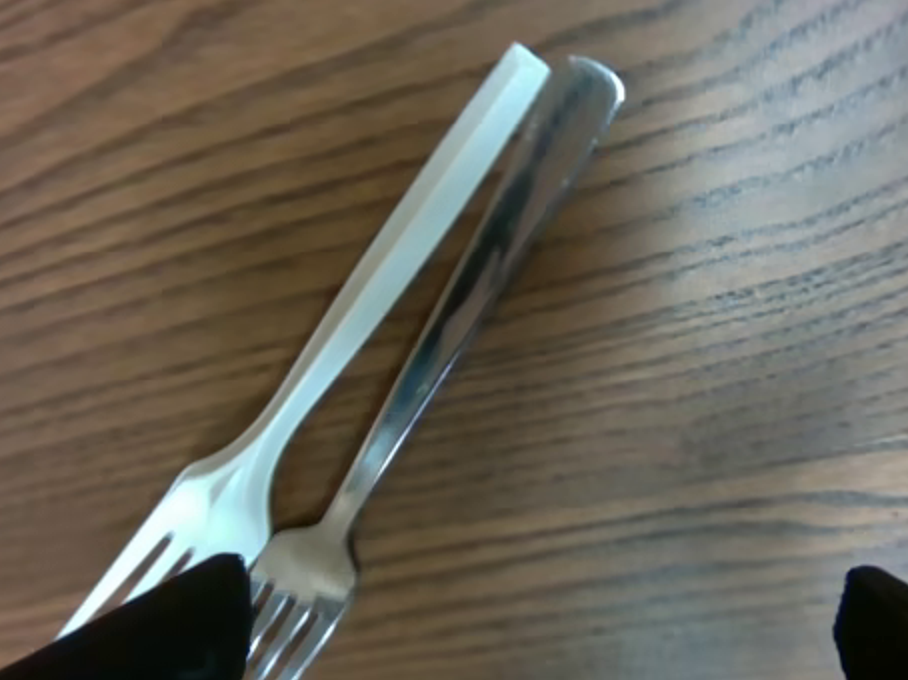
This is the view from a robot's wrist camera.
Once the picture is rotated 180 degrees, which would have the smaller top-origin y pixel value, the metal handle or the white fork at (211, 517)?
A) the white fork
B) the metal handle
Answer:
A
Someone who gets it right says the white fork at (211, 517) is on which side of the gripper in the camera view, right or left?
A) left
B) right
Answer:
A
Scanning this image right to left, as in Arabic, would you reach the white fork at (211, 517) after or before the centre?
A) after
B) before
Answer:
A
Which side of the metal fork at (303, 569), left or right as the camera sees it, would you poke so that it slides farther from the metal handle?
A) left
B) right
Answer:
B
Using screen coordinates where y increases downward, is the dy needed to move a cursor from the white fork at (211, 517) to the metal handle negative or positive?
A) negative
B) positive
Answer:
A
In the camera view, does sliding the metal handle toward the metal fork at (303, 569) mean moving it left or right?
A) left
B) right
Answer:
A
